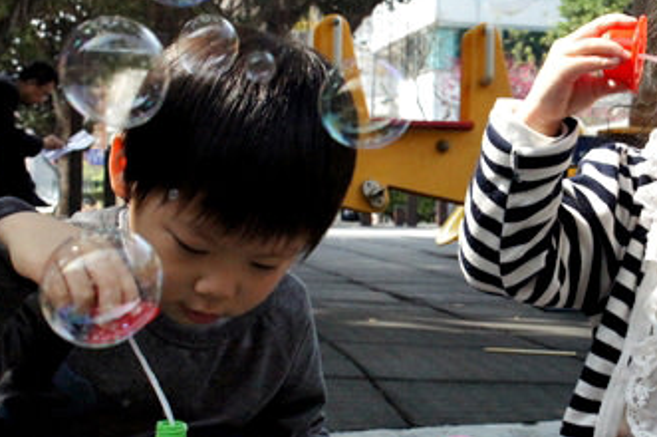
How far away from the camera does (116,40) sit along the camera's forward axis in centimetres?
188

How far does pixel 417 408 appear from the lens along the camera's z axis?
10.4ft

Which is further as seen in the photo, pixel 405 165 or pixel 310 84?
pixel 405 165

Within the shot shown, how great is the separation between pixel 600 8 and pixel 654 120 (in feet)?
57.9

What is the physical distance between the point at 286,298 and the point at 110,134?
34cm

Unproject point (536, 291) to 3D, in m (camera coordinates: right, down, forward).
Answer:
(0.27, 0.10, 1.59)

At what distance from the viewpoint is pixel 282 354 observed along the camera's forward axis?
1.77 m

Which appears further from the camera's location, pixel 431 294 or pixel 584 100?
pixel 431 294

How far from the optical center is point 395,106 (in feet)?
6.71

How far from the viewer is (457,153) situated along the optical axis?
15.9 feet

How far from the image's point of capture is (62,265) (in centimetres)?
136

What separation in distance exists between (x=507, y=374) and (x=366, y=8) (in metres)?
23.7

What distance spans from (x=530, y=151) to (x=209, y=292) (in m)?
0.43

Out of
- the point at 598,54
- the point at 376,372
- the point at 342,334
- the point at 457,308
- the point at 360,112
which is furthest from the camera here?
the point at 457,308

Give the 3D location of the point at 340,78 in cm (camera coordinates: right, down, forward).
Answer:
(2, -19, 170)

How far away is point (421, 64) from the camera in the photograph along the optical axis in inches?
132

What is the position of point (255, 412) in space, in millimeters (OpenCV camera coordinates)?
(-105, 279, 1781)

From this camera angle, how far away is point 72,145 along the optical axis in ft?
10.3

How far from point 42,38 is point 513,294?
23.1 meters

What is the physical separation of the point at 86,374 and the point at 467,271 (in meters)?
0.54

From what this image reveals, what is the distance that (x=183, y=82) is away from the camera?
159cm

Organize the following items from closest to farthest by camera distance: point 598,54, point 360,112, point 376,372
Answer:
point 598,54 → point 360,112 → point 376,372

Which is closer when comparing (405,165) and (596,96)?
(596,96)
